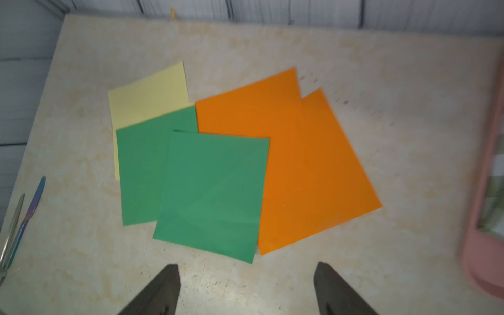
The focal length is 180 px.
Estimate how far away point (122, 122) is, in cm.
39.0
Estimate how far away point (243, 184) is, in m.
0.307
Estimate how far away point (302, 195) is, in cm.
28.2
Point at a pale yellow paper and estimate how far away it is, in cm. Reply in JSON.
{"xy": [156, 95], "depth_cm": 37.5}
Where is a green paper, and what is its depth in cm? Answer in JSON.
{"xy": [216, 166], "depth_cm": 32.4}
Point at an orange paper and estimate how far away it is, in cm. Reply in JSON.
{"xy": [319, 192], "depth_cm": 27.6}
